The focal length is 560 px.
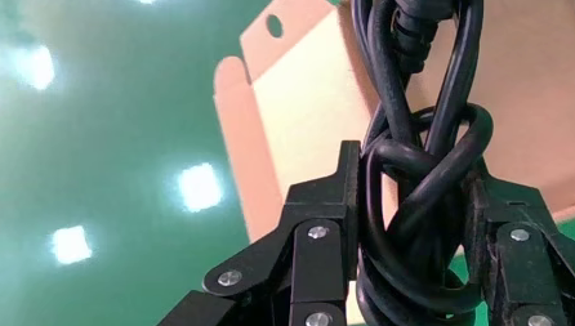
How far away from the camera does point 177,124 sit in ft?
6.008

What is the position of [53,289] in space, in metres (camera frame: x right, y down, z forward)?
(-0.853, 0.469, 2.243)

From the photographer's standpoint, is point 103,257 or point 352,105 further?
point 103,257

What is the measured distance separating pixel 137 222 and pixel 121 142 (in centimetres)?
27.7

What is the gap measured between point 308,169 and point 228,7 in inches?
48.62

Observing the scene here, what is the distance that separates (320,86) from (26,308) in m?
2.182

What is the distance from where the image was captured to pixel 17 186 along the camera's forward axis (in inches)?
93.85

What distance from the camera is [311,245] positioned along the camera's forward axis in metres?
0.119

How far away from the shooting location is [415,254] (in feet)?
0.489

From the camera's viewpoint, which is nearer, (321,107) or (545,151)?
(545,151)

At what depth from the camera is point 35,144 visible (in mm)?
2320

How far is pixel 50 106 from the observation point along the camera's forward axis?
2268mm

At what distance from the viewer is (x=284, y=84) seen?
579mm

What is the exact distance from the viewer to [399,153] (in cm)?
15.0

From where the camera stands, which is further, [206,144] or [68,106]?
[68,106]

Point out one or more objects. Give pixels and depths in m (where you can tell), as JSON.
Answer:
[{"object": "box", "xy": [567, 99], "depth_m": 0.405}, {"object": "power cord", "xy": [423, 99]}]

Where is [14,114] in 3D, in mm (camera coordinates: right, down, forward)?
(-1062, -195, 2413)

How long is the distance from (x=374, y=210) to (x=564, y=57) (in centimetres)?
33.2
